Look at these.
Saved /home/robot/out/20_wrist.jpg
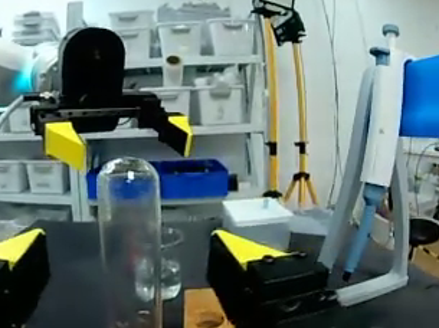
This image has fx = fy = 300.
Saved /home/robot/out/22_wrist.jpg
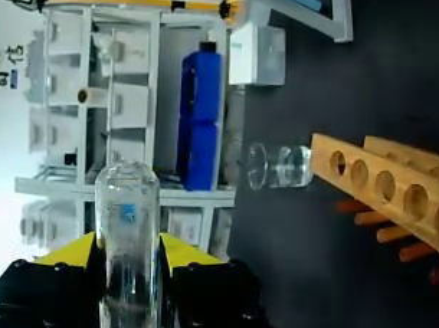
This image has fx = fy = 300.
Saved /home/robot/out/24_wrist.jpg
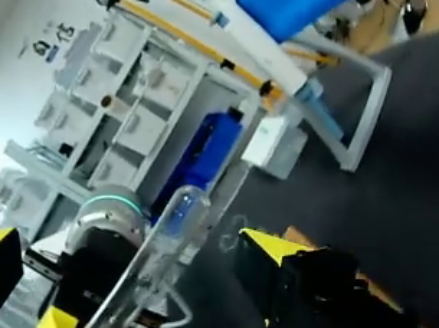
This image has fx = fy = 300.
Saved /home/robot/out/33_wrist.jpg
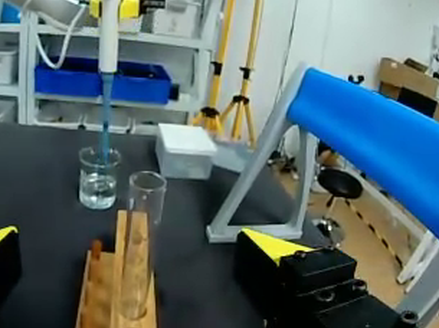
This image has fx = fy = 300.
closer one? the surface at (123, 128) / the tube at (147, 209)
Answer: the tube at (147, 209)
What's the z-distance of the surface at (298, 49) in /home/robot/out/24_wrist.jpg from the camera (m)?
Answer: 2.52 meters
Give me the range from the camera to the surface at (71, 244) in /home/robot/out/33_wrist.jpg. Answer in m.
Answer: 0.36 meters
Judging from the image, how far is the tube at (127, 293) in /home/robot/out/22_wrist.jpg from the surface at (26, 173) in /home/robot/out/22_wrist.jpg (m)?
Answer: 2.51 meters
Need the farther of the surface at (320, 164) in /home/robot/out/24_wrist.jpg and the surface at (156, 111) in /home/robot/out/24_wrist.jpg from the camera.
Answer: the surface at (156, 111) in /home/robot/out/24_wrist.jpg
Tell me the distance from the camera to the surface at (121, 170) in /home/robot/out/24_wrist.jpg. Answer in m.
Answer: 1.86 meters
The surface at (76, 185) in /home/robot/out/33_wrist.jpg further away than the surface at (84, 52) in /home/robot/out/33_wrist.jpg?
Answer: no
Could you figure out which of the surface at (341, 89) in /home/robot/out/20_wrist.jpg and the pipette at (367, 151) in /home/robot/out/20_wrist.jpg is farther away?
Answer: the surface at (341, 89) in /home/robot/out/20_wrist.jpg
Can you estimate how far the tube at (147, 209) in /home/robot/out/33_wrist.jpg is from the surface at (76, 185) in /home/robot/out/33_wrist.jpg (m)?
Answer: 0.39 meters
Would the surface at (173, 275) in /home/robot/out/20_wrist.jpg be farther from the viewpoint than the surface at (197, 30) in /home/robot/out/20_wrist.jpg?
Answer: no
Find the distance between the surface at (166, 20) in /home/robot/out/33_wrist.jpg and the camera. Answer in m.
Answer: 1.64 meters
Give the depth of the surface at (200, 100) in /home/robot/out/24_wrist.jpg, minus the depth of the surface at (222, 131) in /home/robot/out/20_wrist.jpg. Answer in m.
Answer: 0.58 meters
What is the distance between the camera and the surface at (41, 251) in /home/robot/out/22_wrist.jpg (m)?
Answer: 2.30 meters
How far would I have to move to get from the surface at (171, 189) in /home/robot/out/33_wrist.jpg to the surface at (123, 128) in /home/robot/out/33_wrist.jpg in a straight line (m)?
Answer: 1.53 meters
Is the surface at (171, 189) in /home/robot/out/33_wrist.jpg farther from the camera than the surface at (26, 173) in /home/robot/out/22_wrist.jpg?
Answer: no
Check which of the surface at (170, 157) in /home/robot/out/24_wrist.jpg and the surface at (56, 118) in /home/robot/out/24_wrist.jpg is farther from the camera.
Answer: the surface at (170, 157) in /home/robot/out/24_wrist.jpg
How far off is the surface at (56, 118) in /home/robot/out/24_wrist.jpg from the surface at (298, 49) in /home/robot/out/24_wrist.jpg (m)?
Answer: 2.07 meters
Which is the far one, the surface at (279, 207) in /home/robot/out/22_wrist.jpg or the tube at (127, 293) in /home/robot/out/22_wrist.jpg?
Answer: the surface at (279, 207) in /home/robot/out/22_wrist.jpg
